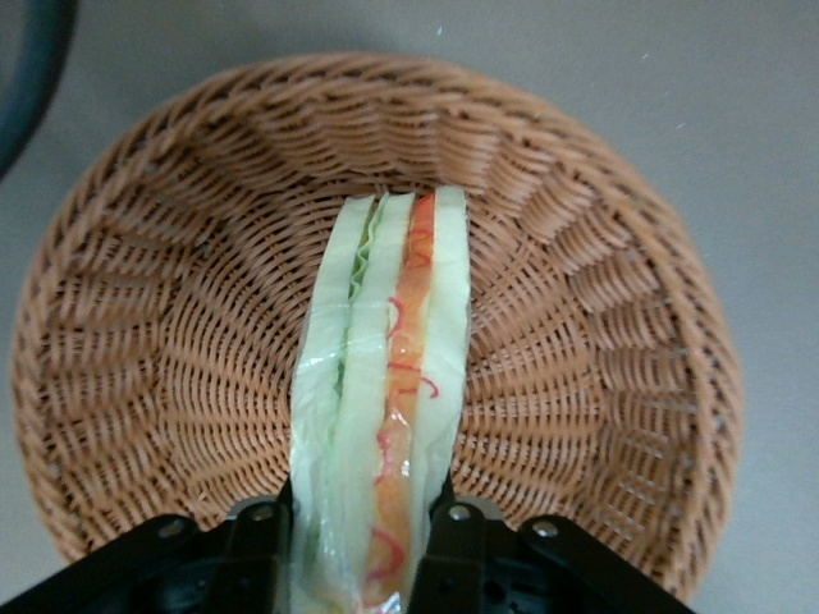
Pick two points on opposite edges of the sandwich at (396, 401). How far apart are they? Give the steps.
True span ≈ 4.8 cm
Edge pixels: (292, 393), (460, 407)
Span in pixels = √((460 − 292)² + (407 − 393)²) = 169 px
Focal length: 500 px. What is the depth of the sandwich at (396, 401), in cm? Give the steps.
Depth = focal length × true span / span in pixels = 500 × 4.8 / 169 = 14.2 cm
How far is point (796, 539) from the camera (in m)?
0.247
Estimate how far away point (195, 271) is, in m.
0.236
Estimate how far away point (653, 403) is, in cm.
20.4
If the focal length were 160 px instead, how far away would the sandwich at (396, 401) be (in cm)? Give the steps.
Depth = focal length × true span / span in pixels = 160 × 4.8 / 169 = 4.5 cm
